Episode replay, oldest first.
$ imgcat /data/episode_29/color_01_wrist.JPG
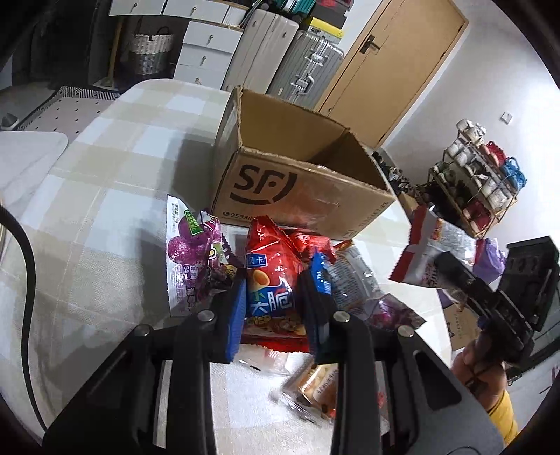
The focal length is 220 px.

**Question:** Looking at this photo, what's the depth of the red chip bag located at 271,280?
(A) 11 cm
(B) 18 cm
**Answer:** (A)

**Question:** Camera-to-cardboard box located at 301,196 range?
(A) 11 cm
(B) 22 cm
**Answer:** (B)

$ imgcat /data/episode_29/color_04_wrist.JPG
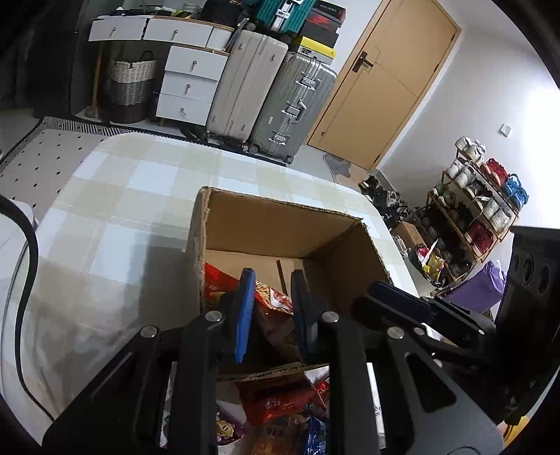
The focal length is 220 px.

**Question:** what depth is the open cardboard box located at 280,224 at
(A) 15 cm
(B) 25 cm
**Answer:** (B)

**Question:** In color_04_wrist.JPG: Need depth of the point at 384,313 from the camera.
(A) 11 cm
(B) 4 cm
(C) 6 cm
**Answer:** (A)

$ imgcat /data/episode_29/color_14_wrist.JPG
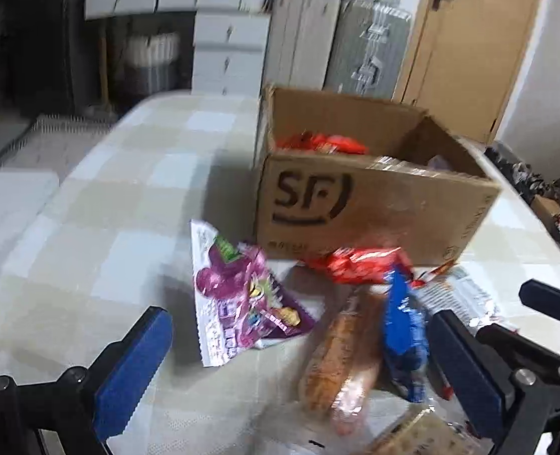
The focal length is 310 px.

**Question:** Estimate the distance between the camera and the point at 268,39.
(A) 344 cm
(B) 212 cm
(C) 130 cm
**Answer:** (C)

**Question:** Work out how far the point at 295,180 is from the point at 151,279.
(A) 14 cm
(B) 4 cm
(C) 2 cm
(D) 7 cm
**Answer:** (A)

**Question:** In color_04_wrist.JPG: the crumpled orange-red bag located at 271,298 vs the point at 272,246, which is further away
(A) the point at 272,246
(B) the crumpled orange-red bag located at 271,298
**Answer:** (A)

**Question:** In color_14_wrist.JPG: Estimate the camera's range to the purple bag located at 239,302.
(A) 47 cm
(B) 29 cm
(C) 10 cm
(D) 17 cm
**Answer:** (D)

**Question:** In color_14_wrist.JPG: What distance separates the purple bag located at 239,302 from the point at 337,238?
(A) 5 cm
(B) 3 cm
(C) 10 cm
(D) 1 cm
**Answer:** (C)

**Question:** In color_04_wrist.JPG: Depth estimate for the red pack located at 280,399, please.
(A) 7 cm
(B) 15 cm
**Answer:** (B)

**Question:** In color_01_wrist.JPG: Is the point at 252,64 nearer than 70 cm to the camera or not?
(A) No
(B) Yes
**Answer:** (A)

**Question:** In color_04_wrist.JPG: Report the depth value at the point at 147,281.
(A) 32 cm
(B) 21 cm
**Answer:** (B)

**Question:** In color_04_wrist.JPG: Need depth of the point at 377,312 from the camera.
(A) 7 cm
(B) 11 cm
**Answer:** (B)

